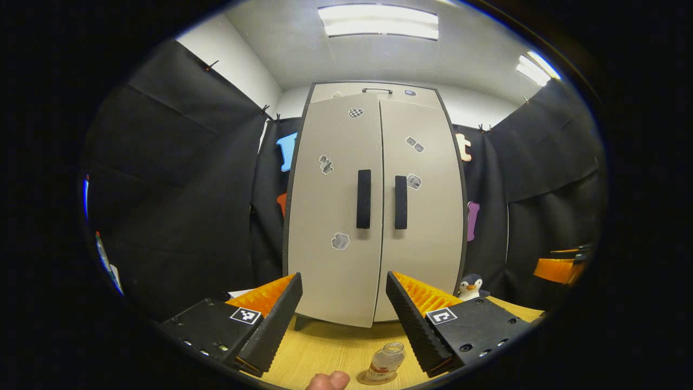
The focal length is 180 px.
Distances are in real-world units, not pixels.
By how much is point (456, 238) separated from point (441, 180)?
0.636 ft

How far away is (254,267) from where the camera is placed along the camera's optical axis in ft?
2.83

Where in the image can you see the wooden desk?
(324, 353)

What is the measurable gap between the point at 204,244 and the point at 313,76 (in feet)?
7.79

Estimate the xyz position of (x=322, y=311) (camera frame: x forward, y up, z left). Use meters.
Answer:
(0.376, -0.365, 0.067)

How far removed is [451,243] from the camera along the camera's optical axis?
39.7 cm

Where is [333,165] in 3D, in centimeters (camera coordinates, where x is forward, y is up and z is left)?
(45.0, 8.9, 3.4)

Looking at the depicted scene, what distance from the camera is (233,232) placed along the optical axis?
790mm

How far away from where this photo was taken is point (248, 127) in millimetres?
952

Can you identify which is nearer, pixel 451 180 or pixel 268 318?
pixel 268 318

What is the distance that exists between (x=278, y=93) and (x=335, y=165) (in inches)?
89.89

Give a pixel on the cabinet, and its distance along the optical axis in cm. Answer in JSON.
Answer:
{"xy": [374, 205], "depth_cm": 41.8}

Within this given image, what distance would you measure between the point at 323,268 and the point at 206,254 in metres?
0.68

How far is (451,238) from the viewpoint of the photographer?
1.313 feet

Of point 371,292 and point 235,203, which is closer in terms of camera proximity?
point 371,292

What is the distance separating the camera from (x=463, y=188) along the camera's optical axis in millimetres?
428

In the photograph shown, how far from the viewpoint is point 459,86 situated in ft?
5.12

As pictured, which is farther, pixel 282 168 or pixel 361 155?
pixel 282 168

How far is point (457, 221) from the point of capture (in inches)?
16.15

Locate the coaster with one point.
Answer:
(361, 379)
